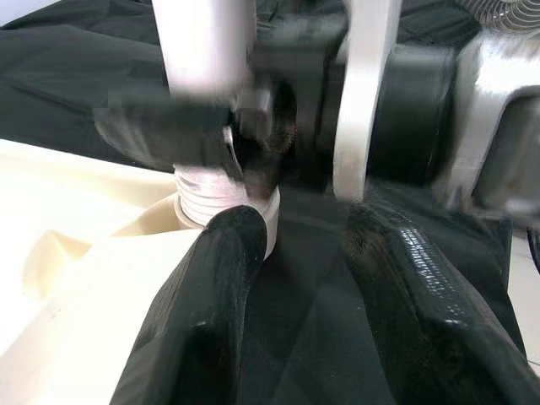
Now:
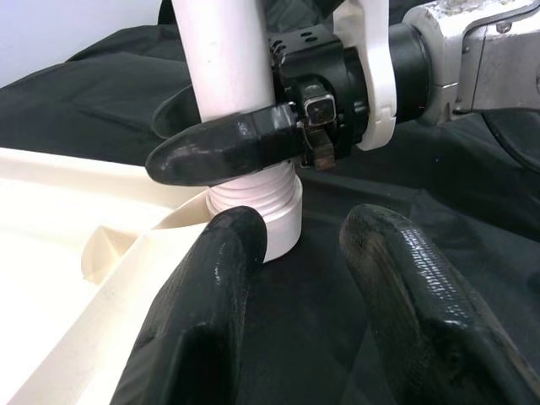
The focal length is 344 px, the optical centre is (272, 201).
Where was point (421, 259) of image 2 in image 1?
on the gripper
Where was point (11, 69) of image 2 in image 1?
out of view
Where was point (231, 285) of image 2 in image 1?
on the gripper
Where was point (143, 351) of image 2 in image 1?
on the gripper
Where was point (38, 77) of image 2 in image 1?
out of view
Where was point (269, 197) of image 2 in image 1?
hidden
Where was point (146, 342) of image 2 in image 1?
on the gripper
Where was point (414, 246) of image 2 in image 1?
on the gripper
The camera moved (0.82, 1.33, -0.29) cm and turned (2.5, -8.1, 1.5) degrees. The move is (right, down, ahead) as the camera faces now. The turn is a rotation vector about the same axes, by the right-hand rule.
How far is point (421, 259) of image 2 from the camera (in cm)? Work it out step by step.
Same point in image 1: it moves with the camera, so can't triangulate
Depth ≈ 6.6 cm
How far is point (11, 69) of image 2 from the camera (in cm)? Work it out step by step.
Same point in image 1: out of view, so can't triangulate
Depth ≈ 51.9 cm
